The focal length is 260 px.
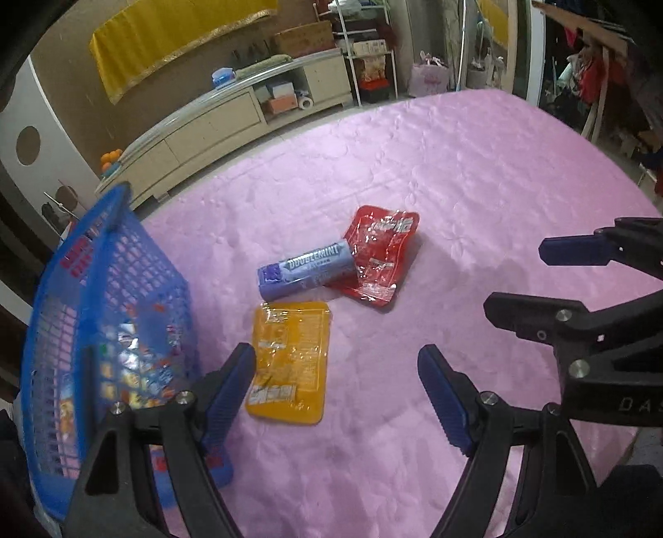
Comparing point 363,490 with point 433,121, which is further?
point 433,121

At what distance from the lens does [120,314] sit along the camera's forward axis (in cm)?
10.4

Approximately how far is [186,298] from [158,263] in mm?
44

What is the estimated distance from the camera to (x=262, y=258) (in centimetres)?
22.0

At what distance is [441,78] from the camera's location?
1139mm

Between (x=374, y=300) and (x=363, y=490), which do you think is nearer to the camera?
(x=363, y=490)

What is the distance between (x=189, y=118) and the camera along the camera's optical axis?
0.981 metres

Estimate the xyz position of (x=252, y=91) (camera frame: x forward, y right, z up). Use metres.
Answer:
(1.041, -0.446, 1.000)

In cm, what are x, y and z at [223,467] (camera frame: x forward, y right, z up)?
(11.9, -7.3, -12.5)

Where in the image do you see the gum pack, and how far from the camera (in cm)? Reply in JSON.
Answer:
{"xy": [306, 269], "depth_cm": 18.2}

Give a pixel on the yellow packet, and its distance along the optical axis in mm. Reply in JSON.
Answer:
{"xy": [292, 360], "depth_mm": 160}

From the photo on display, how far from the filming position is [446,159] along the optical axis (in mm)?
247

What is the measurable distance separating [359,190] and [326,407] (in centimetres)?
19.7

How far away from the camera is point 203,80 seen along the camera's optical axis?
107.0 cm

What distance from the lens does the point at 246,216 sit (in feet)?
0.850

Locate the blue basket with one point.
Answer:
(103, 298)

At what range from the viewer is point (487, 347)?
0.140 metres

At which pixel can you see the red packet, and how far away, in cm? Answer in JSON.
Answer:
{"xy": [379, 257], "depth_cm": 19.0}

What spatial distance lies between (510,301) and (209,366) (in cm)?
20.0

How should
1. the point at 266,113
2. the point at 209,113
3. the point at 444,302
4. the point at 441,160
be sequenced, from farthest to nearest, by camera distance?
the point at 266,113, the point at 209,113, the point at 441,160, the point at 444,302

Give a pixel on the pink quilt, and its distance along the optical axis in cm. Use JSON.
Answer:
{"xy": [476, 174], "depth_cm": 22.6}

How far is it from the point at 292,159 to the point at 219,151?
123.7 cm
